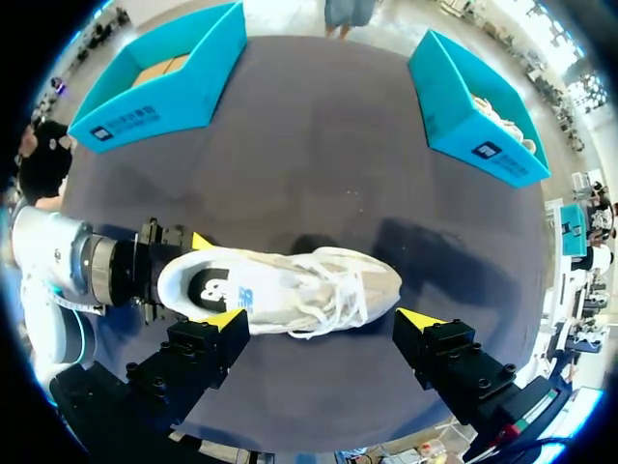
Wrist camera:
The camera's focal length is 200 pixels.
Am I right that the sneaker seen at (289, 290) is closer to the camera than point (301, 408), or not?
yep
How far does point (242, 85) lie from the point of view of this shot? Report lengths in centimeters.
28.9
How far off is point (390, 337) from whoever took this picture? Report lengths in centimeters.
28.7
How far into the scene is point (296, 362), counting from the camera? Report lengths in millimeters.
264
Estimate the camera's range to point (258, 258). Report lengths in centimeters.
18.0
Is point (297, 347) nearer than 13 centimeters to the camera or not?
nope
